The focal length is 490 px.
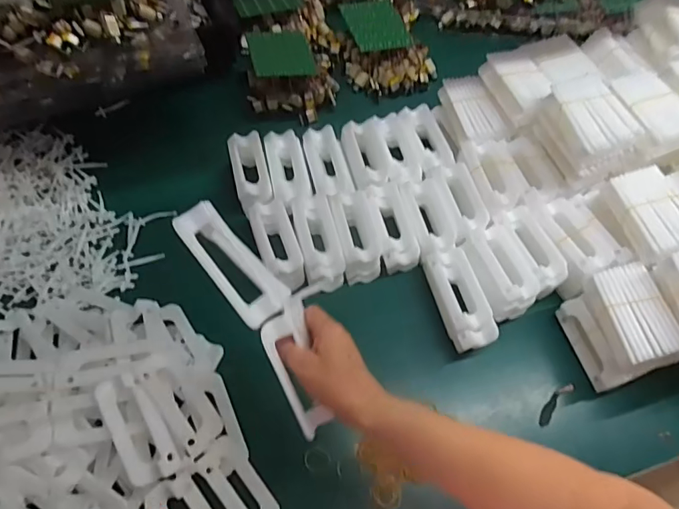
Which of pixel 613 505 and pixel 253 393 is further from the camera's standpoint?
pixel 253 393

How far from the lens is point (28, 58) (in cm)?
69.4

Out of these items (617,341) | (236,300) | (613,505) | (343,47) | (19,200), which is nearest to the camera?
(613,505)

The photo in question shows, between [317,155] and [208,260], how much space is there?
0.41 metres

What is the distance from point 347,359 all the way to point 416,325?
0.27 metres

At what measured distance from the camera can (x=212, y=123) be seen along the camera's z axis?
0.97 metres

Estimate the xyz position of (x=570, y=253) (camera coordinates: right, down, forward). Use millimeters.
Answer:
(306, -1, 647)

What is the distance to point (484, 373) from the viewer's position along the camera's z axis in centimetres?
64.2

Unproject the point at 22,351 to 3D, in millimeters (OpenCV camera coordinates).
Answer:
(-406, 125, 625)

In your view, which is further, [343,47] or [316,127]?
[343,47]

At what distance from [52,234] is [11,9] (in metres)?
0.32

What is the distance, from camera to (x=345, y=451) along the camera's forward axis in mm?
590

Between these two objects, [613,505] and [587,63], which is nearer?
[613,505]

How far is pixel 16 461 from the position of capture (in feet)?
1.55

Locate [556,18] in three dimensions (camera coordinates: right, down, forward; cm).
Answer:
(43.9, -47.8, 98.8)

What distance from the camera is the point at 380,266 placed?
0.70 metres

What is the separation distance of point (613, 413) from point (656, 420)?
0.05 meters

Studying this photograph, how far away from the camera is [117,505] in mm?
510

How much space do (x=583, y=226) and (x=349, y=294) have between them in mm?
334

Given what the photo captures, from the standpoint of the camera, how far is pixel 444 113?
814 millimetres

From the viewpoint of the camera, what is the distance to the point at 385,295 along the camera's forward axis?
0.70 m

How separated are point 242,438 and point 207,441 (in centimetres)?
5.9

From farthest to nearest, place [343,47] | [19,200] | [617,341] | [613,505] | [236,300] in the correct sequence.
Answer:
[343,47], [19,200], [617,341], [236,300], [613,505]
